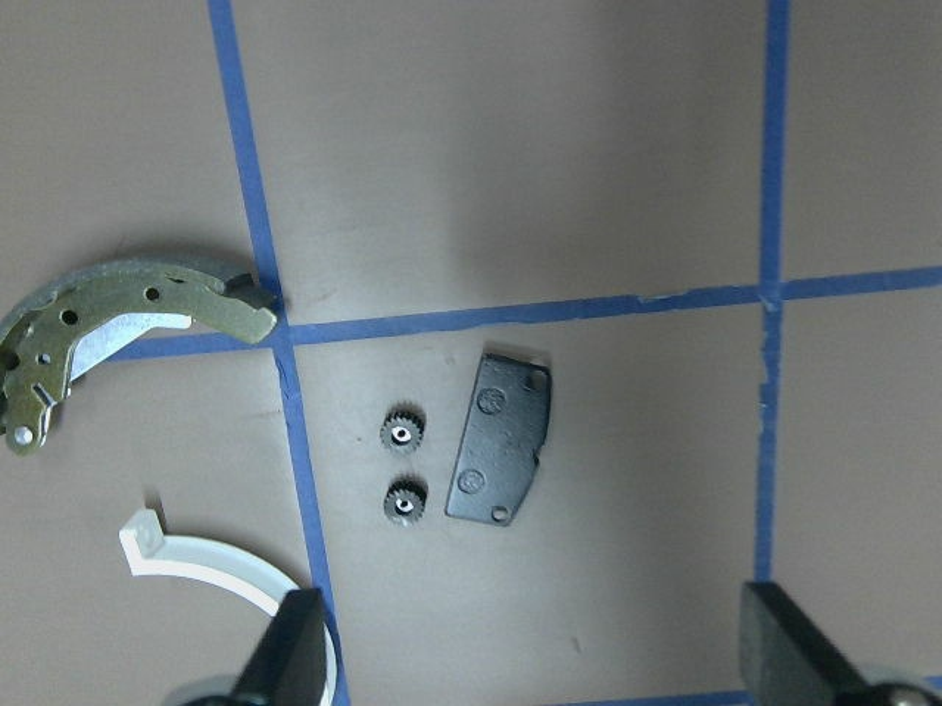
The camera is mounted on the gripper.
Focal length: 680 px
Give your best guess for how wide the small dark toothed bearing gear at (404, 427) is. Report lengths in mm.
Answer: About 20 mm.
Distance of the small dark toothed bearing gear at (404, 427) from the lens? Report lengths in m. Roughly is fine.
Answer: About 0.34 m.
